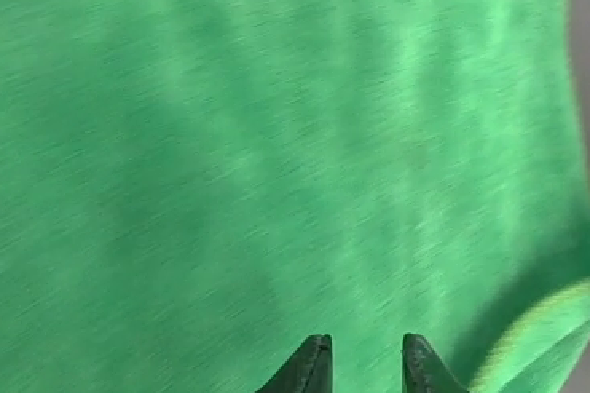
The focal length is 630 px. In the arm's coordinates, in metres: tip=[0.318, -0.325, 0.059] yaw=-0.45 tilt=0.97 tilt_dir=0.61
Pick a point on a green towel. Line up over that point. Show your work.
Green towel: pixel (169, 133)
Going straight down, the gripper lands at: (290, 330)
Error right in the picture ≈ -0.034 m
Error up in the picture ≈ 0.054 m
Picture right, in the arm's axes = (cos(yaw), sin(yaw)) = (cos(-0.45), sin(-0.45)) = (0.900, -0.435)
Picture up, in the arm's axes = (-sin(yaw), cos(yaw)) = (0.435, 0.900)
Move = error right * picture right + error up * picture up = -0.034 * (0.900, -0.435) + 0.054 * (0.435, 0.900) = (-0.007, 0.063) m
New position = tip + move = (0.318, -0.325) + (-0.007, 0.063) = (0.311, -0.262) m
Length of the move = sqrt((-0.007)^2 + 0.063^2) = 0.063 m
Already lined up (within 0.02 m)? 0.063 >= 0.02, so no
